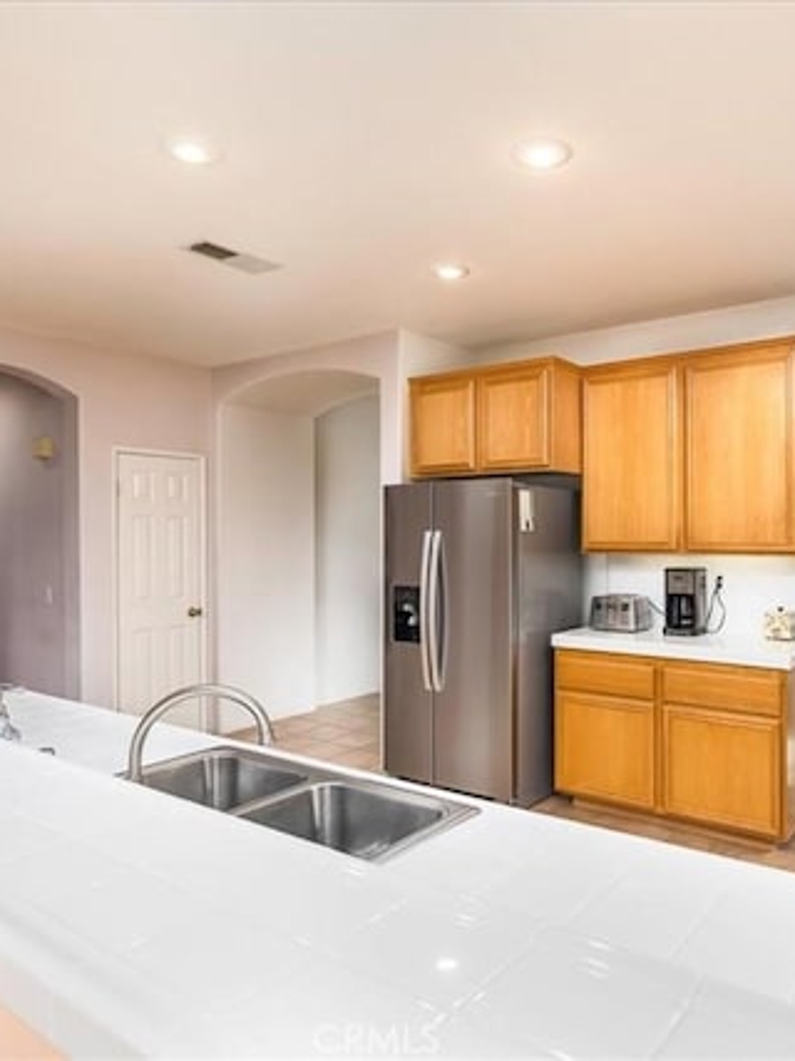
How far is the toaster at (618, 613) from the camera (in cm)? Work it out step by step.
Edge pixels: (588, 611), (656, 614)
True span ≈ 36.0 cm
Span in pixels = √((656 − 588)² + (614 − 611)²) = 68 px
Focal length ≈ 760 px
Distance from the camera = focal length × true span ÷ span in pixels = 760 × 36.0 ÷ 68 = 402.4 cm
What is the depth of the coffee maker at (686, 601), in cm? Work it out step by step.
Edge pixels: (686, 566), (686, 636)
True span ≈ 36.1 cm
Span in pixels = 636 − 566 = 70 px
Distance from the camera = focal length × true span ÷ span in pixels = 760 × 36.1 ÷ 70 = 391.9 cm
